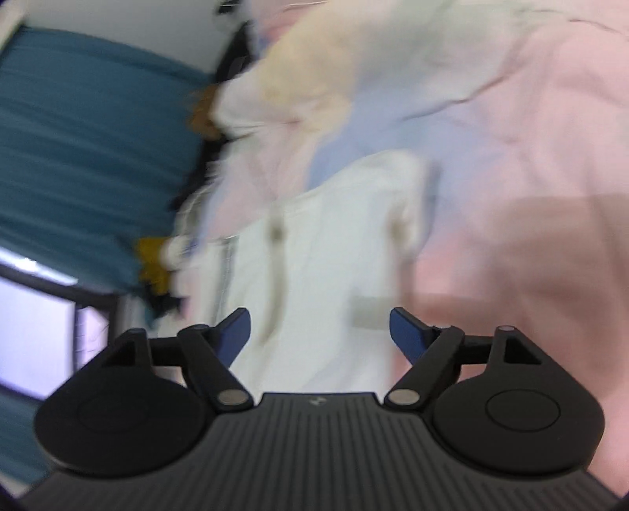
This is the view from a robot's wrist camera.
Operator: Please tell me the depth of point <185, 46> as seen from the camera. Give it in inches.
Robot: 54.2 inches
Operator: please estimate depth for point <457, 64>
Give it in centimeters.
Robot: 18.9 centimeters
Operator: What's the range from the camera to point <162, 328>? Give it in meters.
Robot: 1.222 meters
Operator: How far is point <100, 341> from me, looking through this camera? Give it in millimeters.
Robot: 1458 millimeters
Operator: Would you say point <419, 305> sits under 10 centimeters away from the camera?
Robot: nope
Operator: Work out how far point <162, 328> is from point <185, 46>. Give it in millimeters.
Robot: 1660 millimeters
